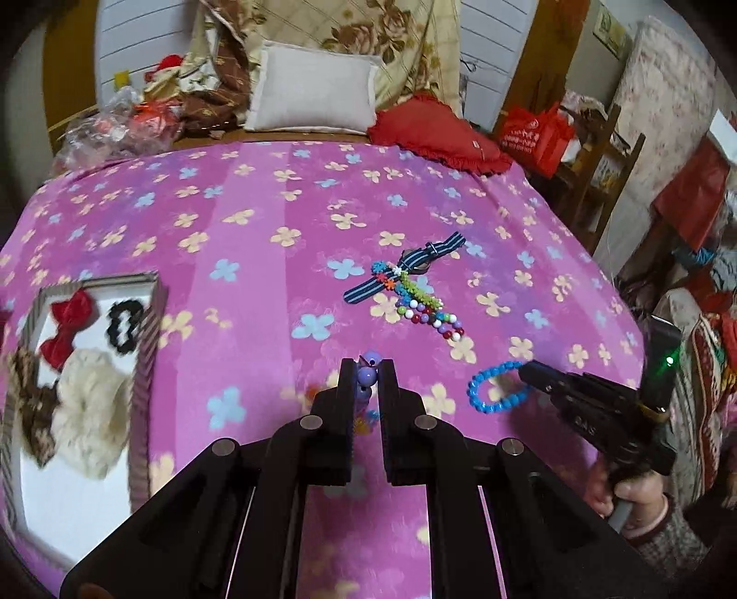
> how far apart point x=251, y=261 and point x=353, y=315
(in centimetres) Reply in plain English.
My estimate is 14.4 cm.
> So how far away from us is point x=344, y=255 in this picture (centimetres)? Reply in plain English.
Point x=344, y=255 sits about 36.3 cm away.
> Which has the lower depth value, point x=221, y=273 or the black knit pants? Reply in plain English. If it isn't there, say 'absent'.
absent
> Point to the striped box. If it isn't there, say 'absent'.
x=146, y=340
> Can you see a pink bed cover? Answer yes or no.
Yes
